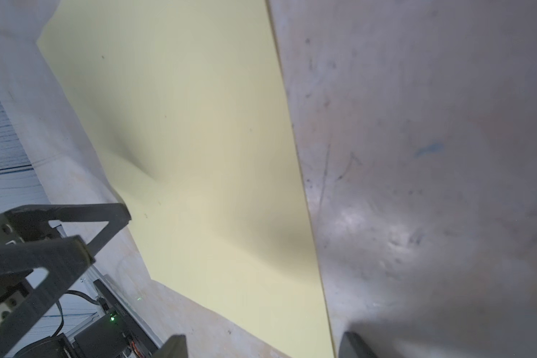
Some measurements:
Input: If the hand keeps moving straight where it points, how far until the fingertips are level with the yellow paper located at 156,44? I need it in millimetres. A rough figure will do. Leave out the unit.
Output: 41
Input: Say the move that gets the fingers lined up with the yellow paper located at 156,44. I need it in millimetres. A rough figure will do.
Output: left 41, then up 96
